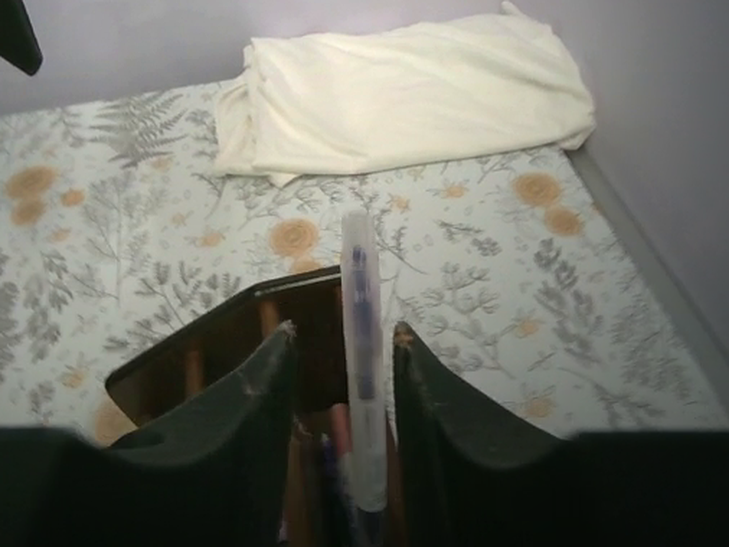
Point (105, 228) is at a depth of 46.6 cm.
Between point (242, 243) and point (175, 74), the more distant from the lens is point (175, 74).
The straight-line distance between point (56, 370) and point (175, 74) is 37.5 cm.
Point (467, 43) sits 54.6 cm from the camera.
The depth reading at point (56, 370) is 38.2 cm.
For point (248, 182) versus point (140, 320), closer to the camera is point (140, 320).
